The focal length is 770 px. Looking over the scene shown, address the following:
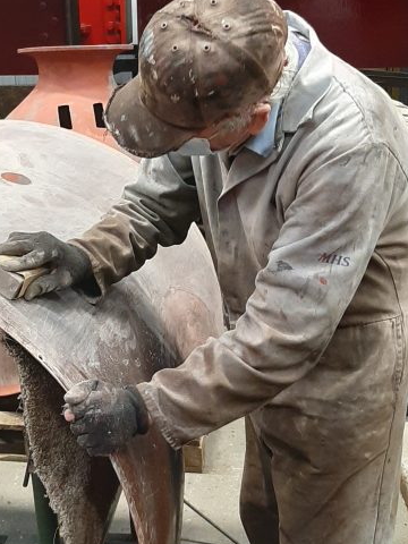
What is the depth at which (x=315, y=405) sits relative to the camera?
166cm

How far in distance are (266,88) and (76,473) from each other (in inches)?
32.9

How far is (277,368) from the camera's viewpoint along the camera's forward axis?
4.64 feet

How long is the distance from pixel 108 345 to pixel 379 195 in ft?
1.98

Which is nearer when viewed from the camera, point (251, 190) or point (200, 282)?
point (251, 190)

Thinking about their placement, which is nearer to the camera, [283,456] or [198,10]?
[198,10]

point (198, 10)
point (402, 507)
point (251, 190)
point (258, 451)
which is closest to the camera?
point (198, 10)

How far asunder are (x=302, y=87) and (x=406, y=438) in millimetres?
1569

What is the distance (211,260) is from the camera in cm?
247

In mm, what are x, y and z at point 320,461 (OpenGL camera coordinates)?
(245, -406, -1710)

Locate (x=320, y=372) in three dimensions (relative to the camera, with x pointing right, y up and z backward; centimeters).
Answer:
(24, -21, -165)

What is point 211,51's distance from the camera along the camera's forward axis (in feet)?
4.12

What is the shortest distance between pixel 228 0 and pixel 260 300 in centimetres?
52

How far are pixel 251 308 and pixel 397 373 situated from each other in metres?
0.43

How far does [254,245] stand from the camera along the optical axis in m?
1.61

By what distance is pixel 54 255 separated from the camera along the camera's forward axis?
5.09 feet

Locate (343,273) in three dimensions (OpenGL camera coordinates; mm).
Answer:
(244, -2, -1402)

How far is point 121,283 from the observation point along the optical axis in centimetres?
183

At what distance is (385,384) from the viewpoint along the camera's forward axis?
5.50 feet

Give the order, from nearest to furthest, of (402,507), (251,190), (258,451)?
(251,190), (258,451), (402,507)

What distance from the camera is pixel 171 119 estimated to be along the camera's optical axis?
1.33 m

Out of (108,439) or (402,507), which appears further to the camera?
(402,507)

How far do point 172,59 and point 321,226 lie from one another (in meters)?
0.40
